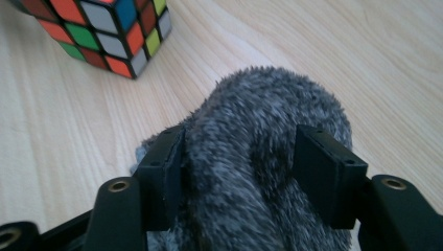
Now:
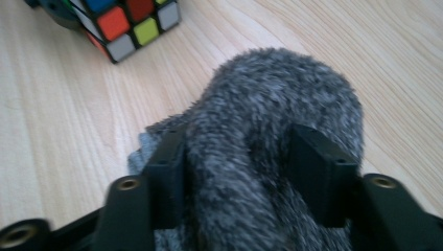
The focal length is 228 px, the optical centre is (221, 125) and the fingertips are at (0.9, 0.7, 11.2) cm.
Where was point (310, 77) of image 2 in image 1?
[308, 94]
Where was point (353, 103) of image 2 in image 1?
[344, 121]
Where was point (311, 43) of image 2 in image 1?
[301, 63]
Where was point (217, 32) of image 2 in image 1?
[212, 54]
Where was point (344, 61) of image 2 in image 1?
[331, 78]
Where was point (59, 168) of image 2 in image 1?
[63, 188]
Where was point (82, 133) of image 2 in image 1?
[85, 153]
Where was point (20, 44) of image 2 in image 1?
[26, 70]
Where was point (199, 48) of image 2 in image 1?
[194, 69]
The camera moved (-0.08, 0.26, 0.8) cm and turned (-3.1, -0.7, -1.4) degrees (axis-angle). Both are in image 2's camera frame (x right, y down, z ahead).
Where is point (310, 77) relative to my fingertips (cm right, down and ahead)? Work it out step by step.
Match in image 1: (308, 94)
Lens distortion: small
Without the rotation = (308, 94) rotated by (3.1, 0.7, 1.4) degrees = (313, 83)
Disparity in y = 83 - 77 = 6 px, too small to triangulate
Depth by eye: about 9.8 cm
Right of the camera = (x - centre x) * depth / focal length = (310 - 221) * 9.8 / 228 = 3.8 cm
Down from the camera = (y - centre y) * depth / focal length = (77 - 125) * 9.8 / 228 = -2.1 cm
From the fingertips = (right, down, depth) - fingertips = (3.8, -2.1, 9.8) - (0.9, 0.7, 11.2) = (2.9, -2.8, -1.4) cm
Between the fingers? no
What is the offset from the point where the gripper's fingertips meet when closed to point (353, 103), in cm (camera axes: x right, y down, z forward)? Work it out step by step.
Match in image 1: (344, 121)
Lens distortion: small
Without the rotation = (344, 121) rotated by (3.1, 0.7, 1.4) degrees = (348, 112)
Disparity in y = 112 - 103 = 9 px, too small to triangulate
Depth by eye: about 10.0 cm
Right of the camera = (x - centre x) * depth / focal length = (353 - 221) * 10.0 / 228 = 5.8 cm
Down from the camera = (y - centre y) * depth / focal length = (103 - 125) * 10.0 / 228 = -1.0 cm
From the fingertips = (right, down, depth) - fingertips = (5.8, -1.0, 10.0) - (0.9, 0.7, 11.2) = (4.9, -1.7, -1.2) cm
Between the fingers? no
